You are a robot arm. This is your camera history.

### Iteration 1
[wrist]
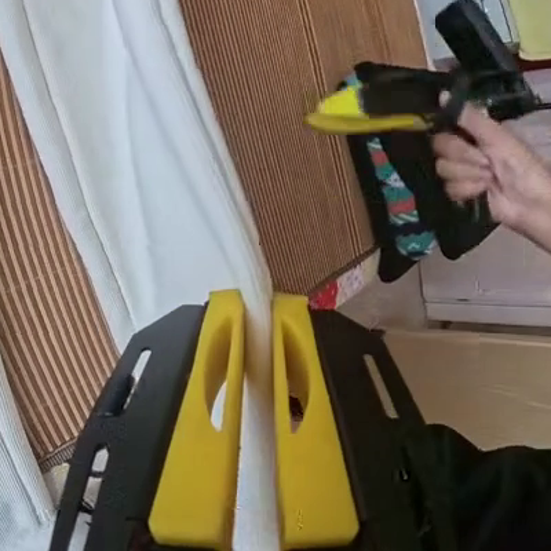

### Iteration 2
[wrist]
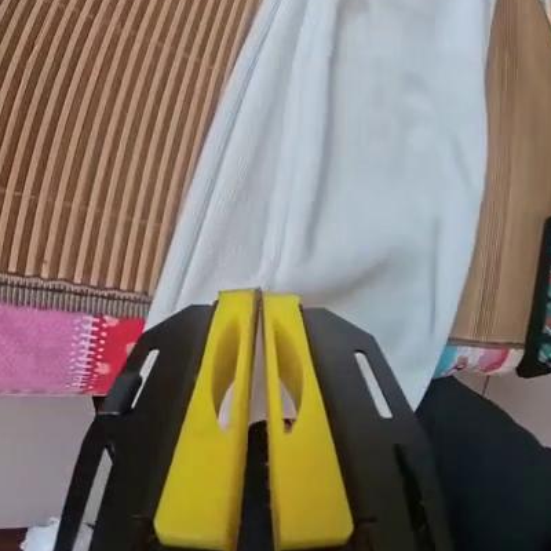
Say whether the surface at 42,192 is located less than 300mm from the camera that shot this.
yes
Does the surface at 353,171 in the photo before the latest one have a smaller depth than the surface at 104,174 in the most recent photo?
no
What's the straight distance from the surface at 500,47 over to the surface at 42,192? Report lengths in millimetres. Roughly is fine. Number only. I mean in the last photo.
593
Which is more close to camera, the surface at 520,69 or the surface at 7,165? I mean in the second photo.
surface at 7,165
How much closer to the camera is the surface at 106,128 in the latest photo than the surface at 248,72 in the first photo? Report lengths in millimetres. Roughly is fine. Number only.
237
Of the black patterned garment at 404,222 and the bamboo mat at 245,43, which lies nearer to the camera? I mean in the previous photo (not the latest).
bamboo mat
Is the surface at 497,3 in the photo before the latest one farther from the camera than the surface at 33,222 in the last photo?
yes
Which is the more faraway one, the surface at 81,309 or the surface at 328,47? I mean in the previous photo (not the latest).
surface at 328,47
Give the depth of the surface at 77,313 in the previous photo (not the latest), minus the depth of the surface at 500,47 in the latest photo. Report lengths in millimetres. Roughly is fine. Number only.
-154
